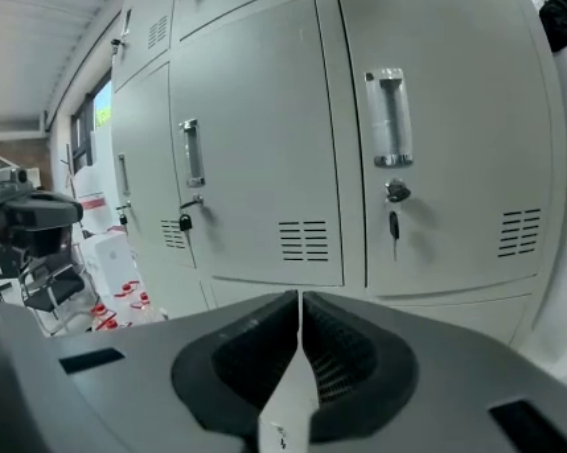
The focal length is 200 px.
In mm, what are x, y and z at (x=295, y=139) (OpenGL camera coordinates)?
(15, 116, -248)

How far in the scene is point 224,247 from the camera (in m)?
0.359

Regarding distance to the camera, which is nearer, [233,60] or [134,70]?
[233,60]

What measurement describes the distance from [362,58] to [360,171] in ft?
0.476

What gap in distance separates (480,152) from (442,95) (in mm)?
84

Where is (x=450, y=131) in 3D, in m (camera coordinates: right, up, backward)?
(0.196, 0.105, -0.170)

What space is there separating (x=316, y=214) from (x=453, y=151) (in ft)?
0.639

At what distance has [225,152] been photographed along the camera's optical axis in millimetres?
296

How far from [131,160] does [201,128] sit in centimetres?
27.0

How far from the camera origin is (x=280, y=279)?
1.090ft

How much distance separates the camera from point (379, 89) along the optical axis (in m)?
0.184

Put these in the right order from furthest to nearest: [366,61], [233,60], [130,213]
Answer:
1. [130,213]
2. [233,60]
3. [366,61]

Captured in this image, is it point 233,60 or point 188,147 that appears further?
point 188,147

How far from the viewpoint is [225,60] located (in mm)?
246

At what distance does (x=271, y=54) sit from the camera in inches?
8.59

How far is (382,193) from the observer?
224 millimetres

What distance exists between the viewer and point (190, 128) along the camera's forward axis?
307mm

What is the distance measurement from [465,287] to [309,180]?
27.2 centimetres

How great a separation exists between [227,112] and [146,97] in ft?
0.848

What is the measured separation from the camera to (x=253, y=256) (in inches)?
13.33

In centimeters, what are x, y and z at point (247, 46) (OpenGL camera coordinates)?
(-6.0, 26.8, -22.6)

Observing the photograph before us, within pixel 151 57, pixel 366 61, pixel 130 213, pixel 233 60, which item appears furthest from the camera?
pixel 130 213

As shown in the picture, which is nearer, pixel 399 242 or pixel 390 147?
pixel 390 147
